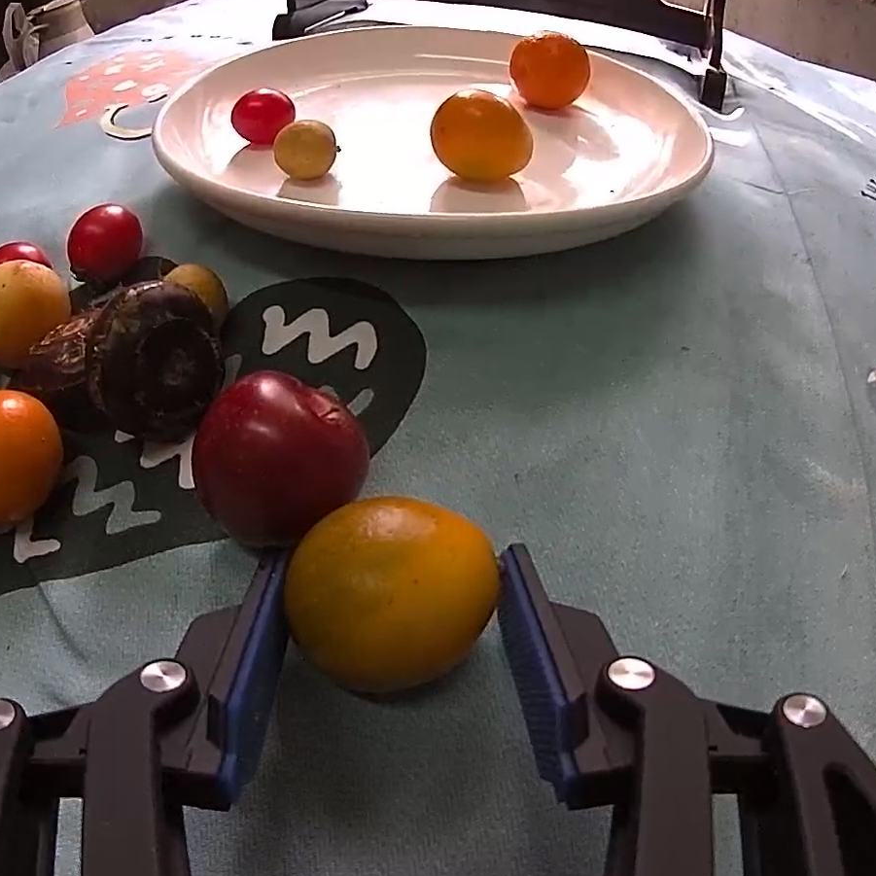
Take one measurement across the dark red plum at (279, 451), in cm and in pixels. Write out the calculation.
Physical size ≈ 3.9 cm
Edge pixels: (205, 508), (343, 402)
Size in pixels = √((343 − 205)² + (508 − 402)²) = 174 px
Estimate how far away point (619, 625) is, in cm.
12.0
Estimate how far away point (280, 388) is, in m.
0.13
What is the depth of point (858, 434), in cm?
14.7
